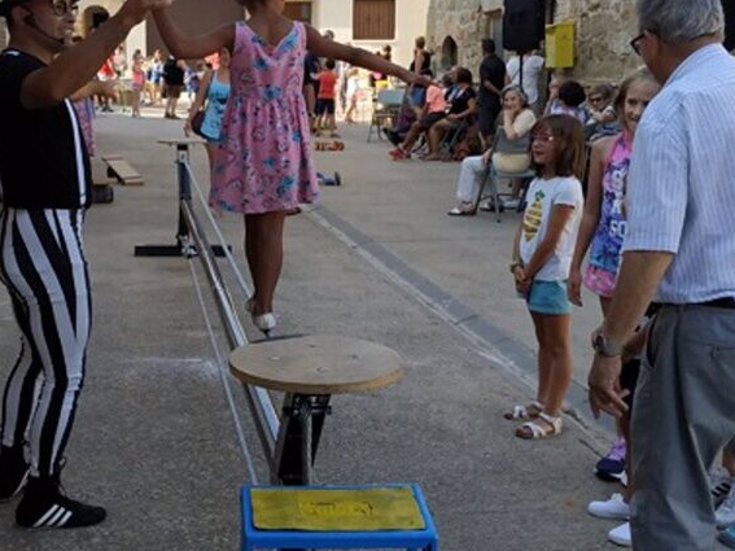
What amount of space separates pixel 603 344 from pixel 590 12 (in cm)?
1154

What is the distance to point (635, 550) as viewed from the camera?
2.98 m

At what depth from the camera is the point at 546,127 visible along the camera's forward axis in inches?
176

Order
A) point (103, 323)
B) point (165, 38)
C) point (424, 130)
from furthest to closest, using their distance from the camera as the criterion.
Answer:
point (424, 130) → point (103, 323) → point (165, 38)

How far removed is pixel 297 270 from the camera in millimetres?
8242

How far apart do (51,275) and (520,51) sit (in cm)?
1176

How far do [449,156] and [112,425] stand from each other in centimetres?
1192

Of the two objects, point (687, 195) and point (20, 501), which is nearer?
point (687, 195)

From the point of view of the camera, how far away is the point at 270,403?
376cm

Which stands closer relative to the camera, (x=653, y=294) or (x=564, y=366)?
(x=653, y=294)

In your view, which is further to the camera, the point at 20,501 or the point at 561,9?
the point at 561,9

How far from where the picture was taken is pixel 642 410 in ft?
9.68

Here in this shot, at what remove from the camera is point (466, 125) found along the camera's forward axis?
16.1m

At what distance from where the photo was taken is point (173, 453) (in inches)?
174

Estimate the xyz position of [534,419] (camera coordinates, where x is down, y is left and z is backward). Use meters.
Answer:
(0.55, -0.64, -4.82)

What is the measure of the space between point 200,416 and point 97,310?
213cm

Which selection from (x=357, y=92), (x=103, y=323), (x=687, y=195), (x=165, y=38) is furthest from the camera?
(x=357, y=92)

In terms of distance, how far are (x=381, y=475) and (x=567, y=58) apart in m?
10.5

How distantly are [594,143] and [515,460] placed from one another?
119 centimetres

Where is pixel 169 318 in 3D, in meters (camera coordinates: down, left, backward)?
(0.23, 1.08, -6.65)

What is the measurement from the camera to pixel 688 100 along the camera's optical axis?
275 cm

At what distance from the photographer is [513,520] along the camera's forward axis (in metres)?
3.95

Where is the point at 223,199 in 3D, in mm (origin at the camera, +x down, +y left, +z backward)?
(-278, 523, -4415)
